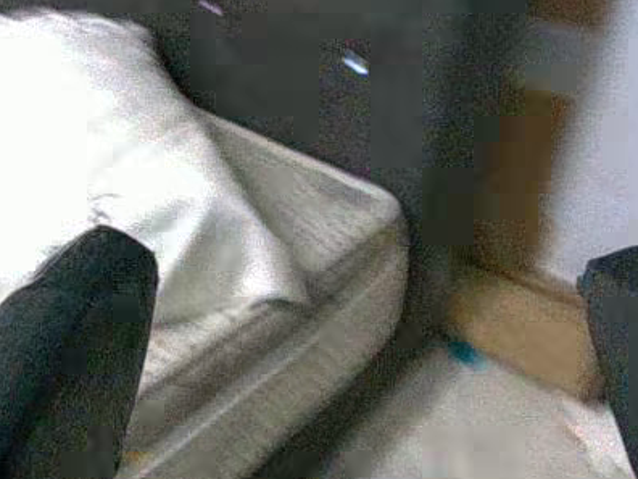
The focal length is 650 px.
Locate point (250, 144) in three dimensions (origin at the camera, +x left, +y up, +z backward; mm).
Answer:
(106, 145, -1003)

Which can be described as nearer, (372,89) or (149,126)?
(149,126)

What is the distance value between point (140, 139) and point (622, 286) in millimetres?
671

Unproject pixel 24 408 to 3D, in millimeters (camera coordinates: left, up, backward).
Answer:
(27, -16, -61)

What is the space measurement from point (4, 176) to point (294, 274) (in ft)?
1.038

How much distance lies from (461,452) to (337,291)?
1.359 ft

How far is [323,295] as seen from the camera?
0.785 meters

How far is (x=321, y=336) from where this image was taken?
0.804 meters

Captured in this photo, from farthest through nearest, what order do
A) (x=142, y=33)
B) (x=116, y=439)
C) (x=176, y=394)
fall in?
(x=142, y=33), (x=176, y=394), (x=116, y=439)

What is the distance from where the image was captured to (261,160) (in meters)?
0.964

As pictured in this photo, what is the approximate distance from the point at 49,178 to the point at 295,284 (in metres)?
0.279

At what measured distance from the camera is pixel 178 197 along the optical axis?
667 mm

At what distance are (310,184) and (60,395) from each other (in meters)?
0.860

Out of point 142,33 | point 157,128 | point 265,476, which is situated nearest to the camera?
point 157,128

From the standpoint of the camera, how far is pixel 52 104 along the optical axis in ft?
2.449

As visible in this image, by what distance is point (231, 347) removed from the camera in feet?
2.260

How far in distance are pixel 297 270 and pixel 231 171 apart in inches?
5.16

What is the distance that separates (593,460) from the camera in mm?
1053

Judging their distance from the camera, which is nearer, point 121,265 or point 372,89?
point 121,265

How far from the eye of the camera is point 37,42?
88.2 cm

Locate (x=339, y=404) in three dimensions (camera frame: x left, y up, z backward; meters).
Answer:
(-0.029, -0.241, -0.961)

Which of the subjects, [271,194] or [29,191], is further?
[271,194]

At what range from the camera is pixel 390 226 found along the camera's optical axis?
0.879m
